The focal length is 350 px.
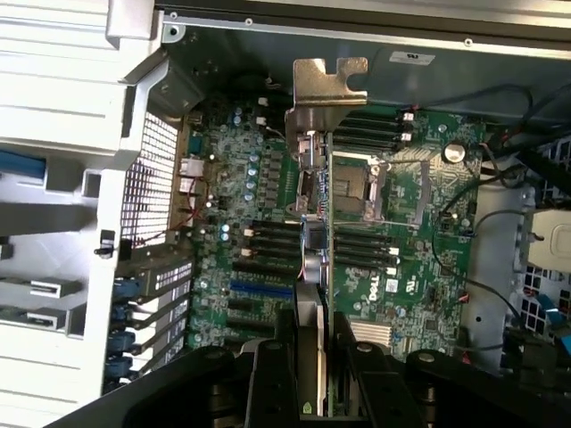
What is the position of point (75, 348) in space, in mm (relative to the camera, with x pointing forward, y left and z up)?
(412, 249, -155)

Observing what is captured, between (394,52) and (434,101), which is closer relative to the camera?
(394,52)

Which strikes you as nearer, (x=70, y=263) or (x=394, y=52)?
(x=394, y=52)

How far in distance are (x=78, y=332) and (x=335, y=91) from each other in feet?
1.25

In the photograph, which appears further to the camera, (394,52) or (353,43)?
(394,52)

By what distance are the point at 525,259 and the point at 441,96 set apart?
158mm

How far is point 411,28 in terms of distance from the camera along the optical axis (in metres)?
0.22

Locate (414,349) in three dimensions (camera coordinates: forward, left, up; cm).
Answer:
(36.2, -13.4, -13.6)

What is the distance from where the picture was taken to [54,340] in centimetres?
41.4

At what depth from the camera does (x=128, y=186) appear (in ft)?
0.80

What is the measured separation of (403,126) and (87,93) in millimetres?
358

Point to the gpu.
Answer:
(314,251)

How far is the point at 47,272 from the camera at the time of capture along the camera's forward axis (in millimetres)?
411

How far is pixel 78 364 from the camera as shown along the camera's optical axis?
0.41 metres

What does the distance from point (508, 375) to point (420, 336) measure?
0.267 ft

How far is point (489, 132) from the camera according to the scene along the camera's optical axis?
35.4cm

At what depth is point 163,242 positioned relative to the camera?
0.33 m

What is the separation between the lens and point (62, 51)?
0.41m
